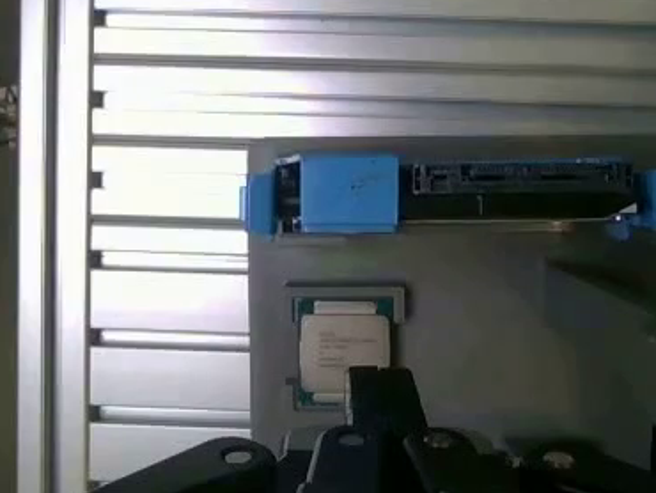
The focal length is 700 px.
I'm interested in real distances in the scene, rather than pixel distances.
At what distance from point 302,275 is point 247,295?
0.100 feet

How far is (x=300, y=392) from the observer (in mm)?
339

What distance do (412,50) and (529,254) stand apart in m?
0.114

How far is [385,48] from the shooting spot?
0.337 metres

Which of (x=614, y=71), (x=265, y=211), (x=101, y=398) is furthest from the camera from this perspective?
(x=101, y=398)

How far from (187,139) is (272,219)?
0.580ft

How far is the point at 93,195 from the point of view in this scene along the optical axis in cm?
34.8

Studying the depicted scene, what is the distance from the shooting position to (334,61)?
0.338m

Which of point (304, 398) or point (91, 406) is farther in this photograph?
point (91, 406)

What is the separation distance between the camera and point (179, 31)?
0.336 metres

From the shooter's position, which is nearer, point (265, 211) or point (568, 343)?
point (265, 211)

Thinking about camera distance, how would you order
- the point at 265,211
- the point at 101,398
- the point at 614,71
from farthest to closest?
1. the point at 101,398
2. the point at 614,71
3. the point at 265,211

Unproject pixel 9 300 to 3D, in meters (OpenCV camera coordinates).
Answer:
(-0.539, 0.091, 1.180)

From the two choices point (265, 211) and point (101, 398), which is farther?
point (101, 398)

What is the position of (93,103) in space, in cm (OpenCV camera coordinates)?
(-11.8, -7.2, 34.3)

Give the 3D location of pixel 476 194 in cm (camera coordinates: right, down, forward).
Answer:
(4.0, -1.4, 19.0)

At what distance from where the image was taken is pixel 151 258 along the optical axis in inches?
13.82

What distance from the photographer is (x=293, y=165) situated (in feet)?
0.651

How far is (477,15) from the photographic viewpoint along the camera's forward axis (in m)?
0.334

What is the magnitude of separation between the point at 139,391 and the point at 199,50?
17.4 cm

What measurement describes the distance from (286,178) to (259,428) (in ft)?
0.618

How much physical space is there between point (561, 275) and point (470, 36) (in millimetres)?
122

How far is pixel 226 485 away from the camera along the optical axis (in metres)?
0.102
